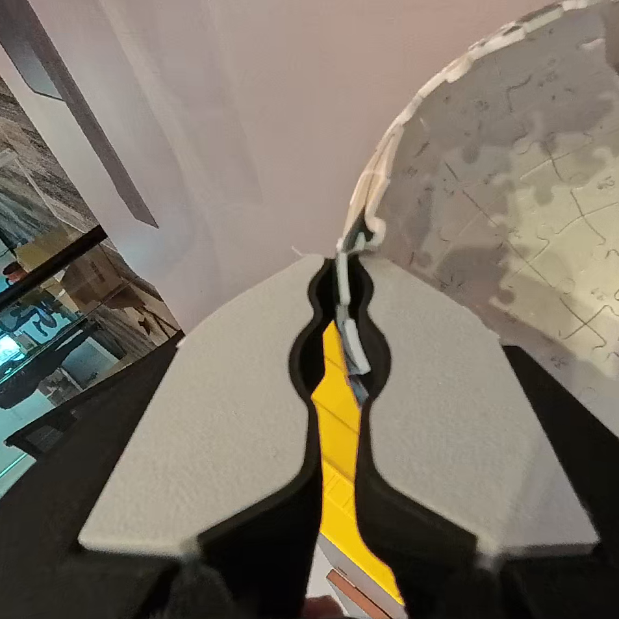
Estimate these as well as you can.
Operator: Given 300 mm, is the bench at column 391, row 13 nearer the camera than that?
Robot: yes
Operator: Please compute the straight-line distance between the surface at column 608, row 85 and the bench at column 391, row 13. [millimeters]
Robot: 86
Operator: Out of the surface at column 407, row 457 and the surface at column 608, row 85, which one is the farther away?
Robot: surface at column 608, row 85
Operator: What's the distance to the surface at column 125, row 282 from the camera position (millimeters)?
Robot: 4085
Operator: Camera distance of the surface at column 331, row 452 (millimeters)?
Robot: 279
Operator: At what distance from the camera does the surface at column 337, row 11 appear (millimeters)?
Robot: 205
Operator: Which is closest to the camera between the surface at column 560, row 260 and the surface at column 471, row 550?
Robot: surface at column 471, row 550
